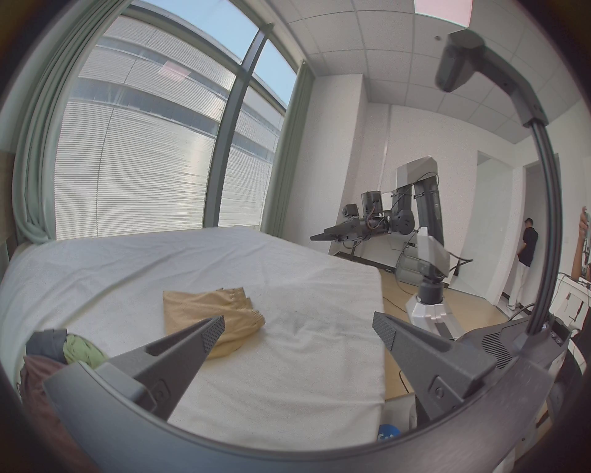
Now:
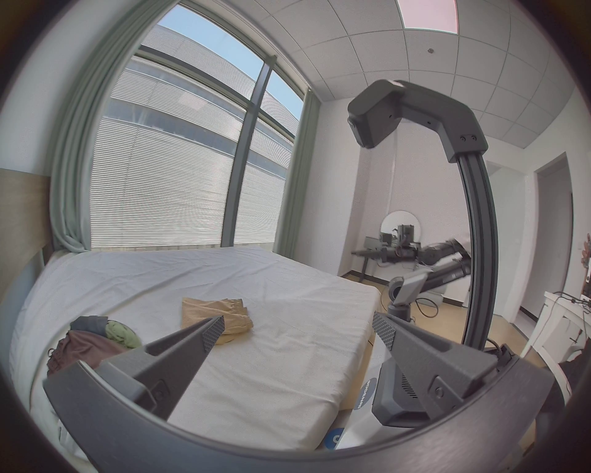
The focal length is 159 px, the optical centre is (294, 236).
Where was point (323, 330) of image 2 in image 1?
[345, 317]
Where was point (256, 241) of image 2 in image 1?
[242, 225]
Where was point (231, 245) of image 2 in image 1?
[215, 226]
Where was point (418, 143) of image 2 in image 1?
[410, 127]
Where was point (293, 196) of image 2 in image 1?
[282, 173]
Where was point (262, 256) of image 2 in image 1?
[252, 237]
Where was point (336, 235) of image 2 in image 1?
[327, 215]
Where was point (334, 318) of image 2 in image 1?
[350, 302]
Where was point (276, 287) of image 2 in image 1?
[276, 271]
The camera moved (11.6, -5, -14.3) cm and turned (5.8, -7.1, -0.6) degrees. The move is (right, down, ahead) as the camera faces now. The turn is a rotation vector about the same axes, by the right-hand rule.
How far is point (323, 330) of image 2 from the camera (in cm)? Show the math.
Match in image 1: (345, 317)
Lens distortion: too large to triangulate
Estimated depth ~ 60.4 cm
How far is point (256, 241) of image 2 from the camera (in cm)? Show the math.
Match in image 1: (242, 225)
Lens distortion: small
With the camera's turn undone = (242, 225) rotated by (-5.8, 7.1, 0.6) degrees = (263, 241)
Disparity in x = 263 - 256 = 7 px, too small to triangulate
Estimated depth ~ 205.3 cm
